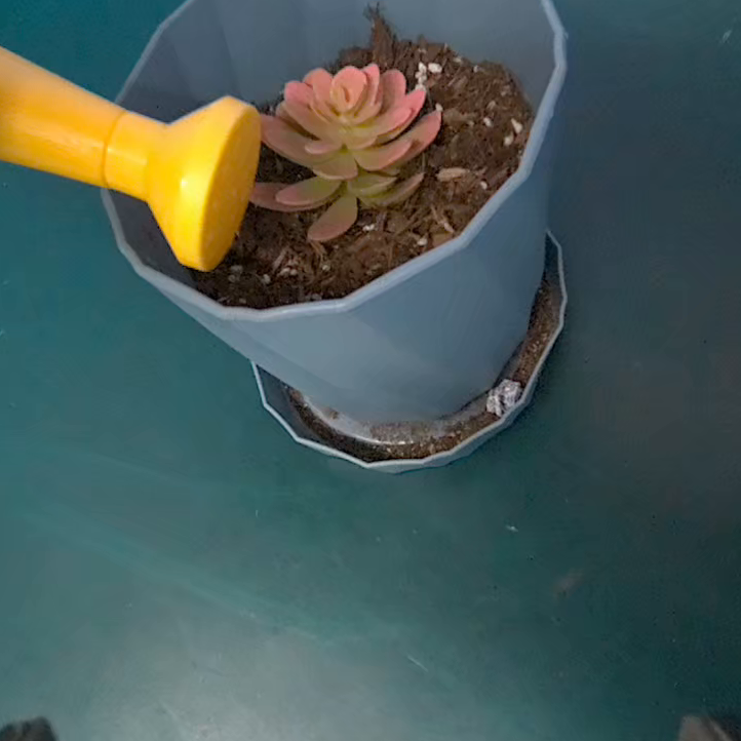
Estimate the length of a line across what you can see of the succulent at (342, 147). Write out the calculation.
Physical size ≈ 5.3 cm
Edges: (278, 106), (412, 192)
Size in pixels = √((412 − 278)² + (192 − 106)²) = 159 px
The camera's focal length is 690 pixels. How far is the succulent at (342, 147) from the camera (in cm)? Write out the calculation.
Distance from the camera = focal length × physical size ÷ size in pixels = 690 × 5.3 ÷ 159 = 23.0 cm
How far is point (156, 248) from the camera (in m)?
0.211
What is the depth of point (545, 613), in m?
0.249
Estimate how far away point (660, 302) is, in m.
0.282
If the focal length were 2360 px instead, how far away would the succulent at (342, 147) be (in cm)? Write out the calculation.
Distance from the camera = focal length × physical size ÷ size in pixels = 2360 × 5.3 ÷ 159 = 78.7 cm
